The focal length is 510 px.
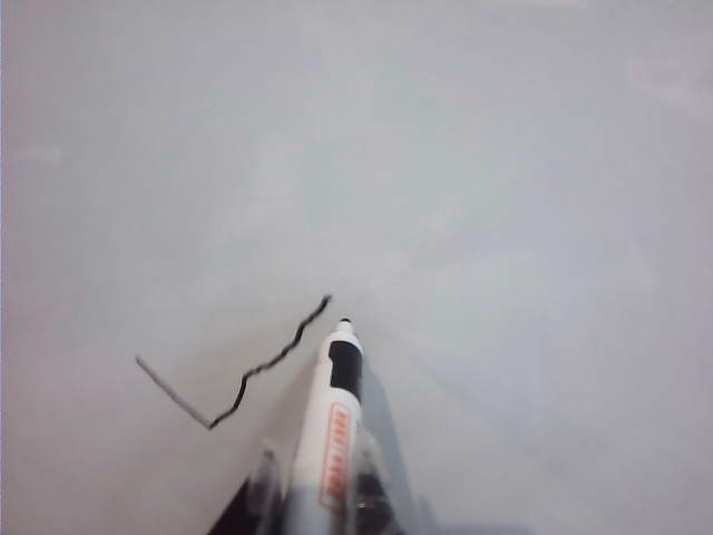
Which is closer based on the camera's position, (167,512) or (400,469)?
(400,469)

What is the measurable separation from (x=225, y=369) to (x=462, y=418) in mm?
107

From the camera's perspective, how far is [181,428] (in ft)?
0.834

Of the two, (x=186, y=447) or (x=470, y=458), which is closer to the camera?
(x=470, y=458)

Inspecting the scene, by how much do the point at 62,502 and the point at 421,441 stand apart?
21.9 centimetres

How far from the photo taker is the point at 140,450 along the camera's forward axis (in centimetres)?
26.5

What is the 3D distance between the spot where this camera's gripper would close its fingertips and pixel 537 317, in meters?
0.112

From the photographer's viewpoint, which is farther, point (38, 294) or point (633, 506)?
point (38, 294)

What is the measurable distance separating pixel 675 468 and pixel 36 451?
311 millimetres

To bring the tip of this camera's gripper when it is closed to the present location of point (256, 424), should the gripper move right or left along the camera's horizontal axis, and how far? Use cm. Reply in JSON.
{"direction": "left", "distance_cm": 4.1}

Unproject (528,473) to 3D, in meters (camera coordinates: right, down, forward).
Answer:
(0.064, 0.080, 0.197)

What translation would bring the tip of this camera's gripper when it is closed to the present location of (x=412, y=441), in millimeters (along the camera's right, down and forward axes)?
(29, 35, 113)

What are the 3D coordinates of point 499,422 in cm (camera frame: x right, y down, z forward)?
(5.2, 5.9, 19.2)

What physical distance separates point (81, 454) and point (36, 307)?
0.085 m

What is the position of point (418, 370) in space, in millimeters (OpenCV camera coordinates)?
(21, 40, 195)

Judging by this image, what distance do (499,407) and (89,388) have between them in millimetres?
206

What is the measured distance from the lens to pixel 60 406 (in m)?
0.272

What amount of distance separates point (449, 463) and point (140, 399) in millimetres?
155

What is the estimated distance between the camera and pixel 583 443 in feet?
0.603

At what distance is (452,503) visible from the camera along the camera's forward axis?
0.696 feet

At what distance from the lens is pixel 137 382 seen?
0.829ft

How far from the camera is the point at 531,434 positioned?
0.189 meters

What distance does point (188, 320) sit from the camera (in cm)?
22.6

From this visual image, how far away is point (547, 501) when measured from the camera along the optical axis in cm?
19.9
